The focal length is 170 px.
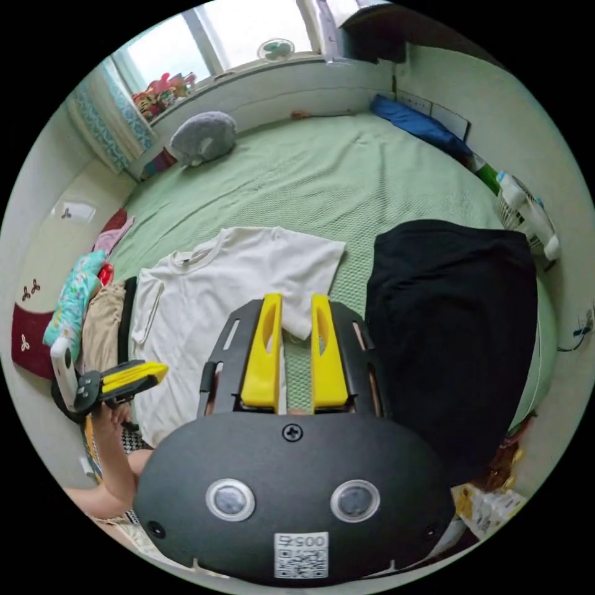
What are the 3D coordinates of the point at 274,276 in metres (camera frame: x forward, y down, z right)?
(0.310, -0.047, -0.046)

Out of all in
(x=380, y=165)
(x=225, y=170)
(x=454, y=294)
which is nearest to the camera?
(x=454, y=294)

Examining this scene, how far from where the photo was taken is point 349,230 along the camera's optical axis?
31.0cm

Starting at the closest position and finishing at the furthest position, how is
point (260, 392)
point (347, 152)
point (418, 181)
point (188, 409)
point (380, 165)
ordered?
point (260, 392) < point (188, 409) < point (418, 181) < point (380, 165) < point (347, 152)

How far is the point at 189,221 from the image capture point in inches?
18.13

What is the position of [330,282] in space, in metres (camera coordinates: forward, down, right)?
(0.280, -0.031, 0.050)

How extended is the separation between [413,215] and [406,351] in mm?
317

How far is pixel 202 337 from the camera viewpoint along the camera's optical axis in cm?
30.5

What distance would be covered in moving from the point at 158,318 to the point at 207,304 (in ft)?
0.57

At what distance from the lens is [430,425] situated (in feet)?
0.40

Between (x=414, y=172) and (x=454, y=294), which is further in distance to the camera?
(x=414, y=172)

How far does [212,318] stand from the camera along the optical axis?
0.31 metres

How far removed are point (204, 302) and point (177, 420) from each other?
26.6 cm

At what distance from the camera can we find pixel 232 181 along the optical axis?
1.689 ft

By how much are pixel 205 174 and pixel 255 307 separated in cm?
89.7

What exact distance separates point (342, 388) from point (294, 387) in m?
0.20

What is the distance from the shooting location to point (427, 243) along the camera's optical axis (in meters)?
0.18

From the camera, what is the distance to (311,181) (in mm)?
397

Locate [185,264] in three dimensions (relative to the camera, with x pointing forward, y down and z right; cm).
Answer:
(37.2, -9.2, -28.5)

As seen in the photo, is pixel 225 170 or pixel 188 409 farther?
pixel 225 170

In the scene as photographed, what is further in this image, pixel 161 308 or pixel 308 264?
pixel 161 308

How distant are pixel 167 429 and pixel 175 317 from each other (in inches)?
10.37

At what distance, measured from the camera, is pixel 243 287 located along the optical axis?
31.9 centimetres
